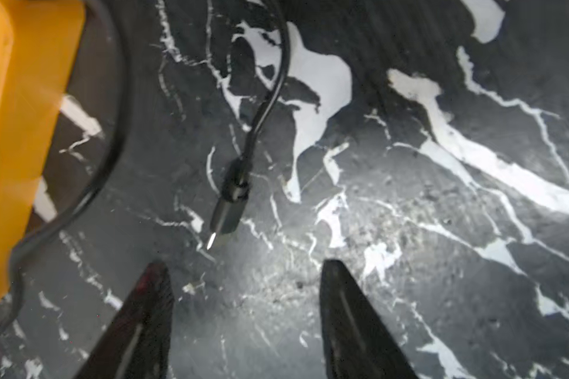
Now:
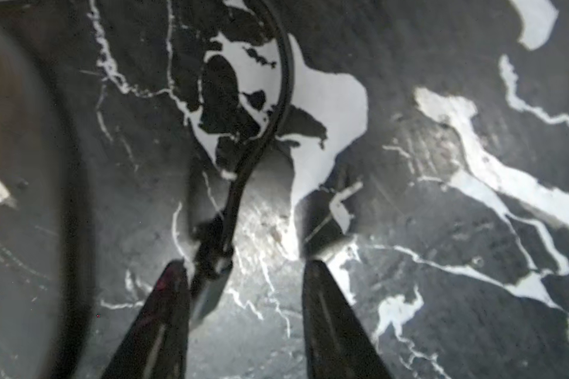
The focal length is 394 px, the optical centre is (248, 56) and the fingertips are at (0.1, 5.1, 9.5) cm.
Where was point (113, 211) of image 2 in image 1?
[168, 149]
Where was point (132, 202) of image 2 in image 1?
[180, 143]
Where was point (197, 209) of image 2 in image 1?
[224, 152]
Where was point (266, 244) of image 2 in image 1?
[275, 186]
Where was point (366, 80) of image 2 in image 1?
[350, 61]
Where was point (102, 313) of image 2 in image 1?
[156, 227]
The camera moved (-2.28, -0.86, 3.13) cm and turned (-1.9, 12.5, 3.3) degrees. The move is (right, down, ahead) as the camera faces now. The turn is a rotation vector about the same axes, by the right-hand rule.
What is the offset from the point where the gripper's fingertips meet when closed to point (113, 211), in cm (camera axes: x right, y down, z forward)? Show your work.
Match in image 1: (168, 149)
Lens distortion: small
Without the rotation = (168, 149) rotated by (1.9, -12.5, -3.3) degrees = (80, 149)
Disparity in y = 149 − 211 = -62 px
Pixels from centre = 149 − 56 = 93 px
Depth = (focal length × move down − pixels from centre × move ahead) ÷ disparity = (394 × (-0.86) − 93 × 3.13) ÷ (-62) = (-338.84 − 291.09) ÷ (-62) = -629.93 ÷ (-62) = 10.2 cm
Right of the camera ≈ -3.5 cm
Down from the camera ≈ 3.7 cm
From the fingertips = (right, down, depth) − fingertips = (-3.5, 3.7, 10.2) − (0.1, 5.1, 9.5) = (-3.6, -1.4, 0.7) cm
Would the fingertips close on that exact spot? maybe
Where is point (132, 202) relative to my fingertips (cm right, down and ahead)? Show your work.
Match in image 1: (180, 143)
Lens distortion: small
Without the rotation = (180, 143) rotated by (1.9, -12.5, -3.3) degrees = (93, 141)
Disparity in y = 141 − 202 = -61 px
Pixels from centre = 141 − 56 = 85 px
Depth = (focal length × move down − pixels from centre × move ahead) ÷ disparity = (394 × (-0.86) − 85 × 3.13) ÷ (-61) = (-338.84 − 266.05) ÷ (-61) = -604.89 ÷ (-61) = 9.9 cm
Right of the camera ≈ -2.9 cm
Down from the camera ≈ 3.4 cm
From the fingertips = (right, down, depth) − fingertips = (-2.9, 3.4, 9.9) − (0.1, 5.1, 9.5) = (-3.0, -1.7, 0.4) cm
Would the fingertips close on that exact spot? maybe
